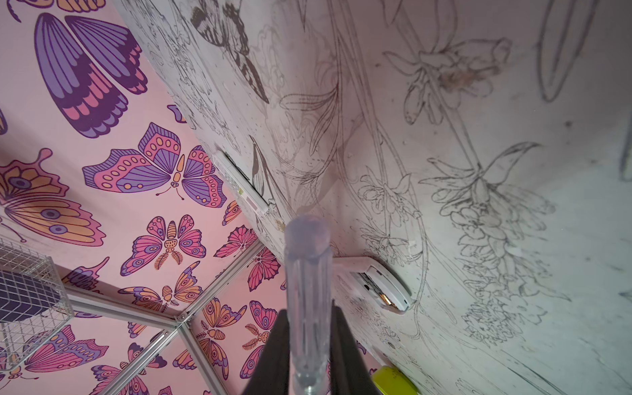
Q1. Which is more close to camera, the surface at x=380, y=313 or the surface at x=73, y=202?
A1. surface at x=380, y=313

Q2. Which is more close to camera, the surface at x=495, y=197 or the surface at x=208, y=234?
A2. surface at x=495, y=197

Q3. Which is more close to camera, the surface at x=210, y=194 or the surface at x=65, y=19?
A3. surface at x=65, y=19

Q4. Say the depth of the surface at x=54, y=158. Answer in metres.
A4. 0.366

Q5. Can you estimate how far the surface at x=73, y=202 is from the surface at x=65, y=19? Answer in metres.
A5. 0.291

Q6. Between the surface at x=380, y=313 and the surface at x=495, y=197, how far is it? Answer in metres.
A6. 0.281

Q7. In the actual world, the surface at x=208, y=234 is how far from the surface at x=54, y=158? Answer in metres.
A7. 0.409

